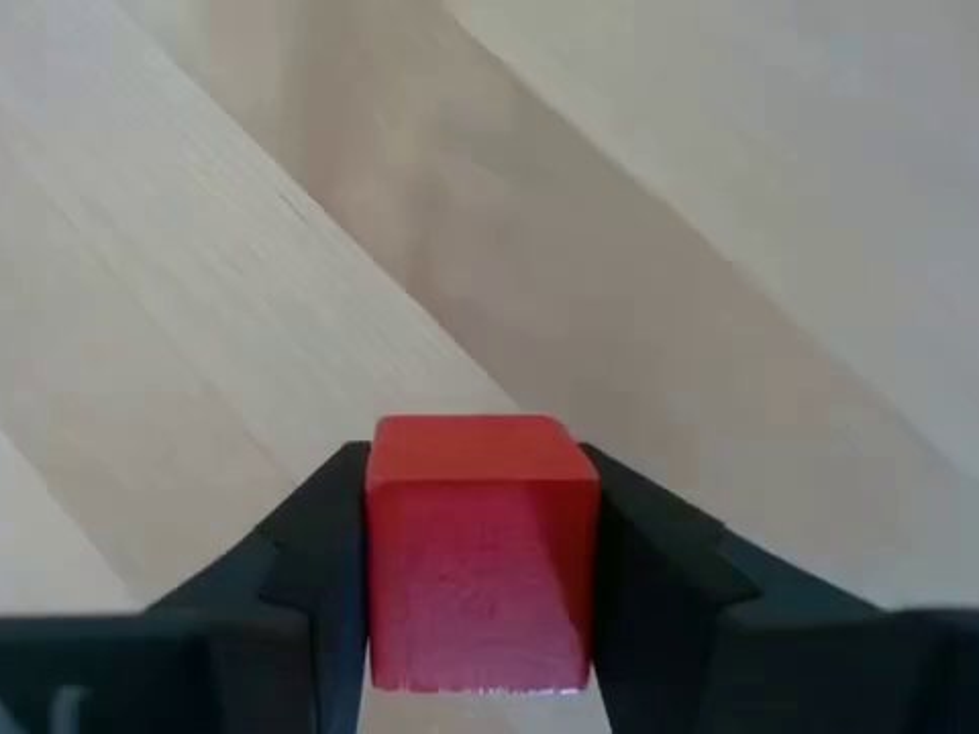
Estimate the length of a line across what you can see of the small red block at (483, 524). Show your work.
True span ≈ 3.7 cm
Endpoints: (483, 416), (483, 690)
Apparent span = 690 - 416 = 274 px
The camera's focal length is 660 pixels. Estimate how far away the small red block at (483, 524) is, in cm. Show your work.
Distance = focal length × true span / apparent span = 660 × 3.7 / 274 = 8.9 cm
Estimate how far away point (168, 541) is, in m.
0.157
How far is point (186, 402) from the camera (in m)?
0.157
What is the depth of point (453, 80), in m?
0.147
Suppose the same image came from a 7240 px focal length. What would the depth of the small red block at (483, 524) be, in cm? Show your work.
Distance = focal length × true span / apparent span = 7240 × 3.7 / 274 = 97.8 cm
